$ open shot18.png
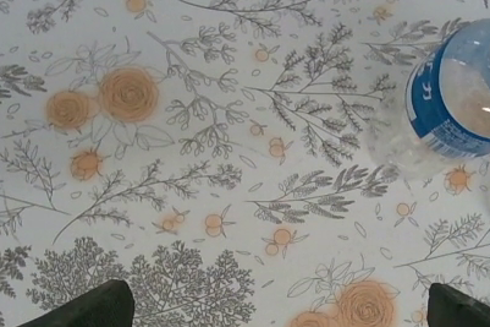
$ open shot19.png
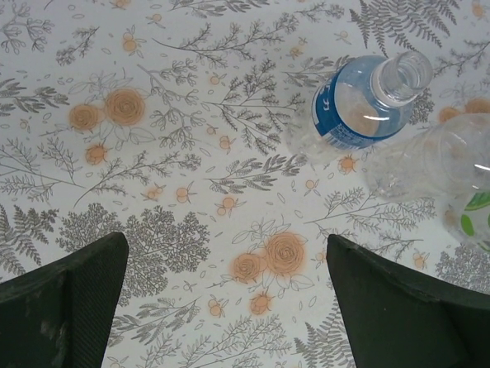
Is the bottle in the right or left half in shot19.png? Right.
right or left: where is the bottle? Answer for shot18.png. Right.
